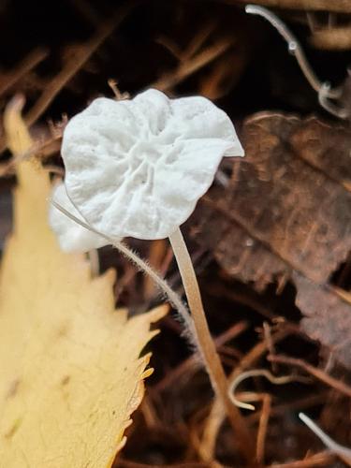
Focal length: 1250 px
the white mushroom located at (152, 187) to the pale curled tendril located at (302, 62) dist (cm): 2
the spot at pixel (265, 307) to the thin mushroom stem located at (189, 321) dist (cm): 1
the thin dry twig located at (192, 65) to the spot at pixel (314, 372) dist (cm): 3
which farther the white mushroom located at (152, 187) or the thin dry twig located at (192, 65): thin dry twig
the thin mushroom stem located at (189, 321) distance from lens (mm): 84
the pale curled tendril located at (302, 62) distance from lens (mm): 90
